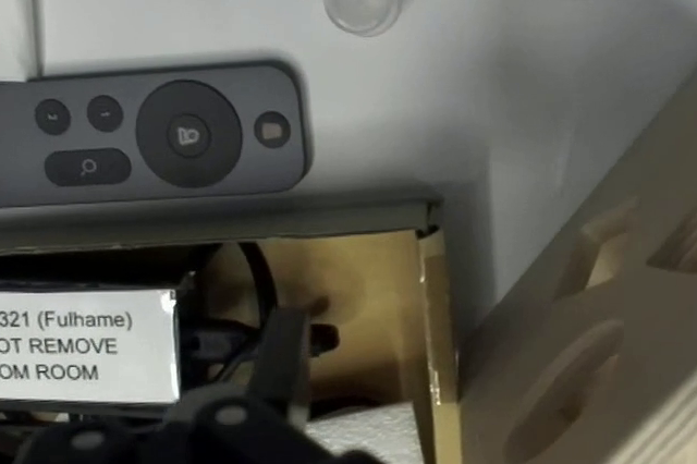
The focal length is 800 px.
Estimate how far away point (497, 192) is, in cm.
29.5
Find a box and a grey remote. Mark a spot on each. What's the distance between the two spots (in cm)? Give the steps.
Box: at (355, 256), depth ≈ 30.0 cm
Grey remote: at (185, 131), depth ≈ 28.9 cm
Difference across the image ≈ 7.6 cm
Depth difference = 30.0 - 28.9 = 1.1 cm
Straight-line distance = √(difference across the image² + depth difference²) = √(7.6² + 1.1²) = 7.7 cm
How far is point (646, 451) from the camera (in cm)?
16.4
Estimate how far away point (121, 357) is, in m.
0.27
